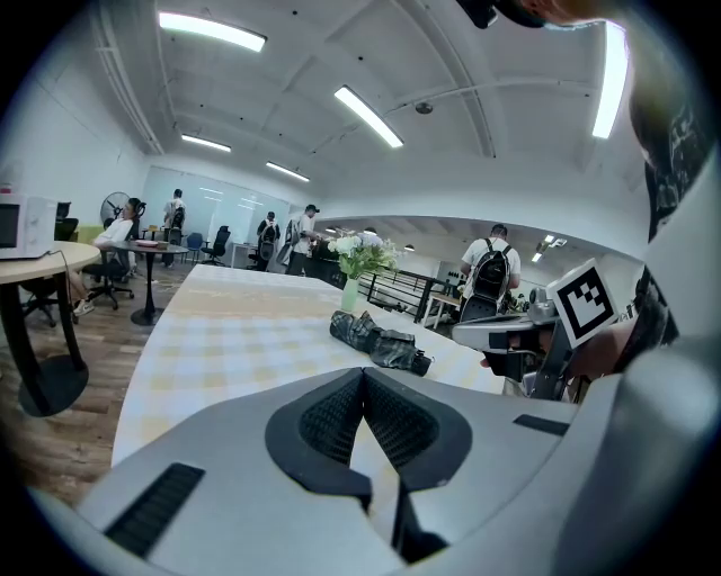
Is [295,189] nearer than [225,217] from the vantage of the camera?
No

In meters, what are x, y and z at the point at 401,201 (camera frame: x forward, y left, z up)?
(3.649, -0.939, 1.957)

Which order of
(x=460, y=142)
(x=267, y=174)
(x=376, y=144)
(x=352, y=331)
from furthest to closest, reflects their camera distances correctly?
(x=267, y=174), (x=376, y=144), (x=460, y=142), (x=352, y=331)

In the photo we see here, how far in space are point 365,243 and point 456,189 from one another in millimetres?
3425

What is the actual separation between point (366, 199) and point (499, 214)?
3.158m

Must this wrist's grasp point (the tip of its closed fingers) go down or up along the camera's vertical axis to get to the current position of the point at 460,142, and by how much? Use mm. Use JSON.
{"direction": "up", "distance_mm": 2752}

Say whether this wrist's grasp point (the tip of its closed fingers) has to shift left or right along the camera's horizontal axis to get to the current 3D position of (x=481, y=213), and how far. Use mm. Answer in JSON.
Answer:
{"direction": "right", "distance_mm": 2204}

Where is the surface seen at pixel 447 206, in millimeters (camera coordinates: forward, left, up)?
(3006, -1731, 1598)

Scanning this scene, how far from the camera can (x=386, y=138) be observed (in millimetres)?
2029

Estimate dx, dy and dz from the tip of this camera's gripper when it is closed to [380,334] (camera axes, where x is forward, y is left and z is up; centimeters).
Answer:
(22.8, -3.1, -4.6)

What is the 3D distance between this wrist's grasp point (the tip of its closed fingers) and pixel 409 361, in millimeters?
247

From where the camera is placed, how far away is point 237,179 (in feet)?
12.027

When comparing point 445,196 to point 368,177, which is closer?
point 445,196

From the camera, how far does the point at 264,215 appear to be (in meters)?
4.457

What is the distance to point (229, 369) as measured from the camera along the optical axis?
0.203m

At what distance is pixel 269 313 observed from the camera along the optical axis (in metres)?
0.445

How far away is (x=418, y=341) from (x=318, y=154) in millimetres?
5414

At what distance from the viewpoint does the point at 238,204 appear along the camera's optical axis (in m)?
3.911

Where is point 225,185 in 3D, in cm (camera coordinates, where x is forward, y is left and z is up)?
(353.4, 370.2, 278.5)

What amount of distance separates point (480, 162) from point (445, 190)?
0.898 m

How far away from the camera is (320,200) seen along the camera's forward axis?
17.767 ft

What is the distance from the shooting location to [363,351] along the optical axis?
36.3 centimetres

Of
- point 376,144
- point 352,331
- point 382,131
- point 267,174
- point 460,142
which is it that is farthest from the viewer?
point 267,174

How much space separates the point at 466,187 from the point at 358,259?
3461mm

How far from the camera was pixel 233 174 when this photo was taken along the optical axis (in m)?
3.558

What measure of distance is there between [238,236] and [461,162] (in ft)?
19.049
